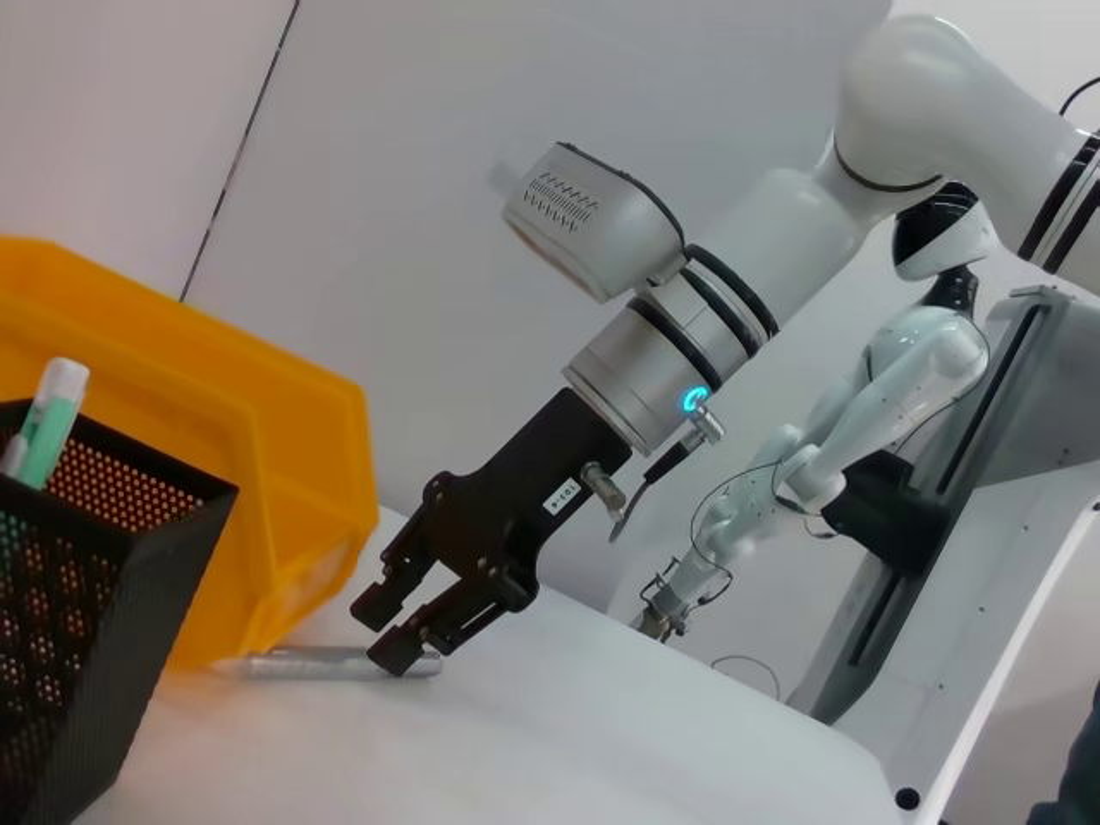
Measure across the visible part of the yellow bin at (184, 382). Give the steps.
Physical size ≈ 20.8 cm
Edge pixels: (97, 265), (317, 606)
Size in the image = √((317 - 97)² + (606 - 265)²) = 406 px
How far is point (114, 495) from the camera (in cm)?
33.9
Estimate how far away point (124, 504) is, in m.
0.34
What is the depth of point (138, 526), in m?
0.34
